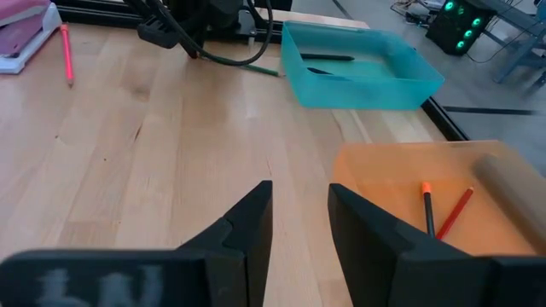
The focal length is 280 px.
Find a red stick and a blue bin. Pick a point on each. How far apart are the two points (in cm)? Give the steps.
Red stick: pixel (465, 197), depth ≈ 37.2 cm
Blue bin: pixel (389, 80), depth ≈ 44.5 cm
Gap in the image plane ≈ 19.2 cm
Depth gap = 44.5 - 37.2 = 7.3 cm
Total distance = sqrt(gap in the image plane^2 + depth gap^2) = sqrt(19.2^2 + 7.3^2) = 20.5 cm
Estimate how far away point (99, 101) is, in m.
0.38
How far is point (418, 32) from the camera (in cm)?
355.3
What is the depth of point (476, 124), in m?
2.22
